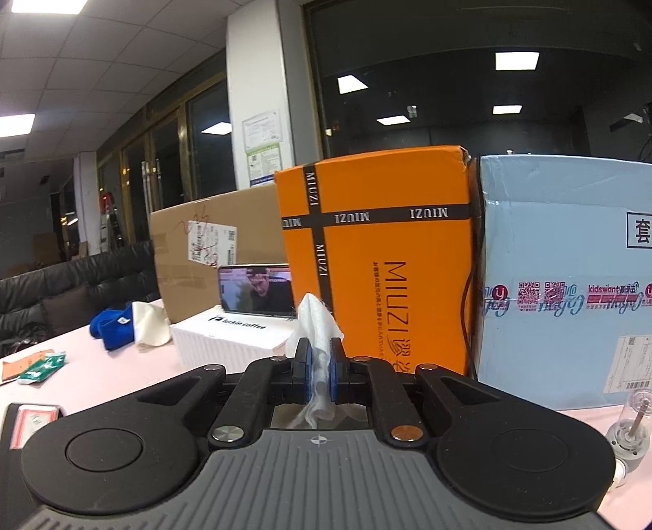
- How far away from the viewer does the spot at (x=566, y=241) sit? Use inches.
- Close to 9 inches.
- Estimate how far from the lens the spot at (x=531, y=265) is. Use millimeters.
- About 246 millimeters.
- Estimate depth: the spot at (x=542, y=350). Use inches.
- It's 10 inches away.
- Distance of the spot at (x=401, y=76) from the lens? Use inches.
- About 104 inches from the camera.
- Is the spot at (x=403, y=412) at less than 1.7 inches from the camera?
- no
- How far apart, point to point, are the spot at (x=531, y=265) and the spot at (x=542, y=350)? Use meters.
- ~0.10 meters
